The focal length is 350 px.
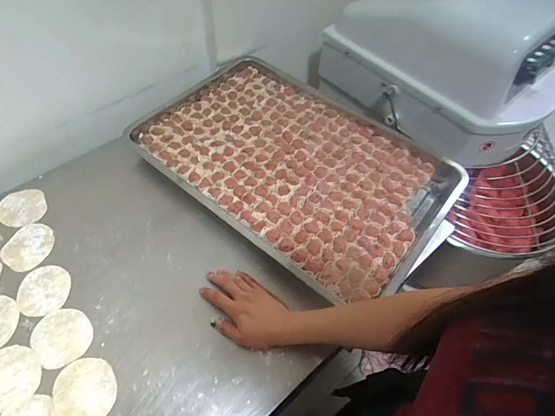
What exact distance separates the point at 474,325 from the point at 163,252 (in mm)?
484

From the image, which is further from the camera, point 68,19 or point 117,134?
point 117,134

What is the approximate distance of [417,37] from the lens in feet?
2.649

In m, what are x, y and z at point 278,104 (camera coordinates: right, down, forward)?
(0.003, -0.226, 0.765)

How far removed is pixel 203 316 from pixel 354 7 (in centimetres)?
65.7

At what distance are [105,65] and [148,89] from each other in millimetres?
101

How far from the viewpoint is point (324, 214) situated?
24.17 inches

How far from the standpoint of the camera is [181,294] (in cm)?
56.2

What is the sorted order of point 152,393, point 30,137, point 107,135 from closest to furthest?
1. point 152,393
2. point 30,137
3. point 107,135

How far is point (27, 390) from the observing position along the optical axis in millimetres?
471

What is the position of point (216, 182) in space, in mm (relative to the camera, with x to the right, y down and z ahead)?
(-113, -48, 651)

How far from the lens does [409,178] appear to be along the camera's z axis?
663 mm

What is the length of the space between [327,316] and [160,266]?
0.291 meters

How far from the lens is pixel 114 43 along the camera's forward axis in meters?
0.691

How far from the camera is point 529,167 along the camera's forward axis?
0.797m

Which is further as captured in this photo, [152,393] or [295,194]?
[295,194]

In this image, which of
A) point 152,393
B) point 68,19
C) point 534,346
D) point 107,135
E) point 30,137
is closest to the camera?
point 534,346

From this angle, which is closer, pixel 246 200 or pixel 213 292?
pixel 213 292

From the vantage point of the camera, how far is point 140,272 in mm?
576

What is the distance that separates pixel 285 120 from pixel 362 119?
0.535 feet

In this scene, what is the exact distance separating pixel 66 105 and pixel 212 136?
29.9 centimetres

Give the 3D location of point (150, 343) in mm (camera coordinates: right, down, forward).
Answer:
(-187, 200, 516)

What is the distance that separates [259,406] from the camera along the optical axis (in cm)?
47.7
